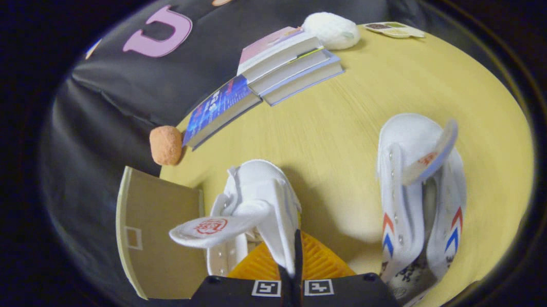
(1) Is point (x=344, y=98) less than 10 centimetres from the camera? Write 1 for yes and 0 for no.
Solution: 0
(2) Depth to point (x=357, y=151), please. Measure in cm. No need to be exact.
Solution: 20 centimetres
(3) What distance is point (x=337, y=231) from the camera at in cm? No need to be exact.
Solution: 16 centimetres
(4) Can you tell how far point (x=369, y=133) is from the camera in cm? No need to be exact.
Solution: 20 centimetres
